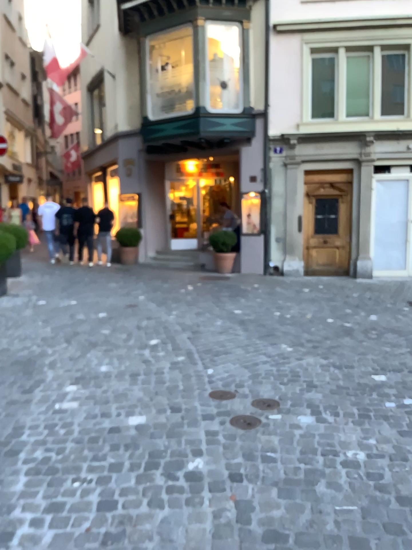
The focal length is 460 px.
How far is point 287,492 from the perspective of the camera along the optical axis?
2.17 m

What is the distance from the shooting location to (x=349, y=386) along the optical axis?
3467 mm

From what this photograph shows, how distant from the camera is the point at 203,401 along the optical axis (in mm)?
3258

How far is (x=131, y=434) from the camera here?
278 cm

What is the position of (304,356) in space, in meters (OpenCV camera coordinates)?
(0.91, 0.80, 4.25)

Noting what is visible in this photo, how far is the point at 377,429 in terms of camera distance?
276 centimetres

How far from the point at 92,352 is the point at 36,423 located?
1.57m

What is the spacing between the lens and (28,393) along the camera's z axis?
346cm

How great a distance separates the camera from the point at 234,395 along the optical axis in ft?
11.1

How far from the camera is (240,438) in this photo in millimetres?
2707

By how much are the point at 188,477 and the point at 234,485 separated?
9.2 inches

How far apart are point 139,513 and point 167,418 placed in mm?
951

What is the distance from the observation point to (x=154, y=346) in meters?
4.71

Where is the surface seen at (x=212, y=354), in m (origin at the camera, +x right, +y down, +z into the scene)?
(0.07, 0.81, 4.41)

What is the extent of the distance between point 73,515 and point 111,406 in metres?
1.17

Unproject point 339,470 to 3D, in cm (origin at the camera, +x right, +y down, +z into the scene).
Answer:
(67, 101, 234)
